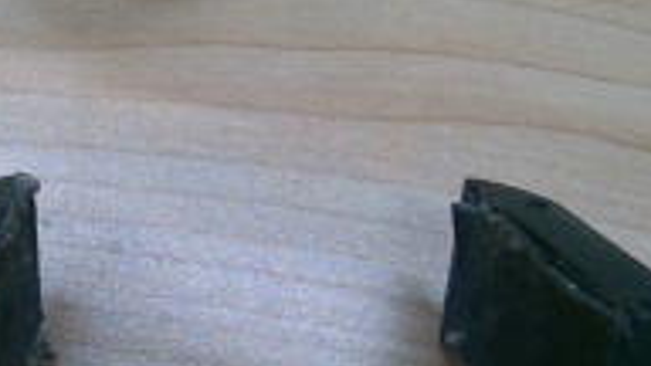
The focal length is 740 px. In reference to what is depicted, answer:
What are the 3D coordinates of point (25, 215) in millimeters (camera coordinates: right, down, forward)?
(-35, 4, 81)

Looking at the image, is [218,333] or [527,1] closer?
[218,333]

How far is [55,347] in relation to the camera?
100mm

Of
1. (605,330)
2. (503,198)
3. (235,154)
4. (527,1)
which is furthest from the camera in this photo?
(527,1)

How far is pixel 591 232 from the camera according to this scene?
0.084 meters

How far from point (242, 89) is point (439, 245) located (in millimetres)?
42

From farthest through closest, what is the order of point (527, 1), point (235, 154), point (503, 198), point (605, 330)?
point (527, 1), point (235, 154), point (503, 198), point (605, 330)

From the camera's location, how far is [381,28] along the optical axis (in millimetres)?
140

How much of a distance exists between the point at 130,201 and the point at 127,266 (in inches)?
0.44

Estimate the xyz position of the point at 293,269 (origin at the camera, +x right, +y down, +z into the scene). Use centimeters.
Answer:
(-0.5, 1.3, 11.3)

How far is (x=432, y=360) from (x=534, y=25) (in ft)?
0.230

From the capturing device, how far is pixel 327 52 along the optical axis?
135mm

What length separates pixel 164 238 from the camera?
11.1cm

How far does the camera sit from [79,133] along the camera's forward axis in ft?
0.387

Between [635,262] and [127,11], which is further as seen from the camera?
[127,11]

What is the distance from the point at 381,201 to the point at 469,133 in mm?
21

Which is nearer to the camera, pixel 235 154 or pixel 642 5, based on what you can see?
pixel 235 154

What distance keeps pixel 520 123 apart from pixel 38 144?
8.1 centimetres

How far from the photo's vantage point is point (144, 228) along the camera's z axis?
11.1cm

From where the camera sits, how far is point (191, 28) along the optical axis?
133mm

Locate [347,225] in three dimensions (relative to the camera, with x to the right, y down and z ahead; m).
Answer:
(0.003, 0.007, 0.118)

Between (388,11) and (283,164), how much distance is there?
0.040m

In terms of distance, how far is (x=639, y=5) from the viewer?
153 mm
